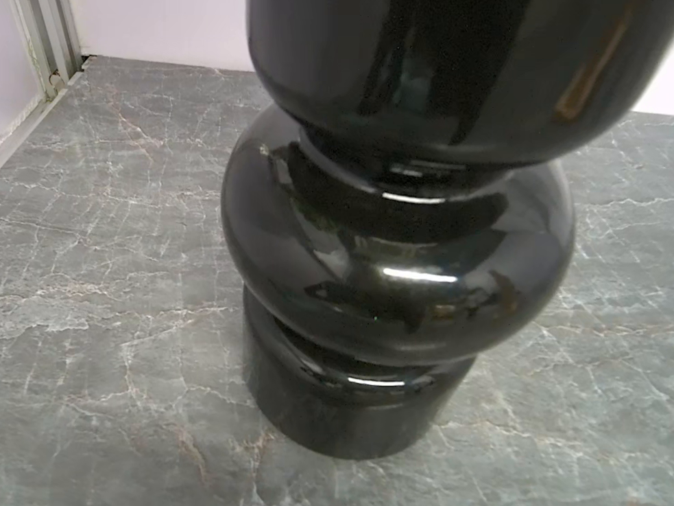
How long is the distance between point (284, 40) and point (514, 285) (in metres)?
0.08

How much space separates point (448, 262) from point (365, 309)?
2.2 centimetres

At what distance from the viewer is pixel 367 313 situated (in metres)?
0.12

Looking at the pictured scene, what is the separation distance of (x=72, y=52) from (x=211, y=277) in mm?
304

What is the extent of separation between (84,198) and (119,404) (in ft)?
0.46

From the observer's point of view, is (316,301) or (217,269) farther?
(217,269)

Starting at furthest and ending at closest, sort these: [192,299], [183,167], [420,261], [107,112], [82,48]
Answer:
[82,48], [107,112], [183,167], [192,299], [420,261]

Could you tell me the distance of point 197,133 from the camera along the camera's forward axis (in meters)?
0.32

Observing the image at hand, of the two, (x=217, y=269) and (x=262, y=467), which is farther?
(x=217, y=269)

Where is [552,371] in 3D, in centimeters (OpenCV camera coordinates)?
(9.4, 5.1, 23.4)

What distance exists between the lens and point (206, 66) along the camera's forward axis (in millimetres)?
390

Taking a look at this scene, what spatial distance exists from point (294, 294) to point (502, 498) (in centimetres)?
12.5

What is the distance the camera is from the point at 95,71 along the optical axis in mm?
366

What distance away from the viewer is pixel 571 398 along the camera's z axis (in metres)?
0.23

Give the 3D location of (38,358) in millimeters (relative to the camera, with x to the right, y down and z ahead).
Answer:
(-137, 45, 187)

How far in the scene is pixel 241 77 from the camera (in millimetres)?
387

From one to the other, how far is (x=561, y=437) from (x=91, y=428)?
19.5 cm

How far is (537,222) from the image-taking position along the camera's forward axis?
0.14 m

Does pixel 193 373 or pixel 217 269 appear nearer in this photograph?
pixel 193 373

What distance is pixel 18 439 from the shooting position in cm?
16.2

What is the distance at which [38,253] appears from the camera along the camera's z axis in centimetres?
22.8

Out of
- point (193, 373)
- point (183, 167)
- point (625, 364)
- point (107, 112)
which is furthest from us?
point (107, 112)

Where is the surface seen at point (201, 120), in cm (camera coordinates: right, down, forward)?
(-10.2, -9.2, 33.7)
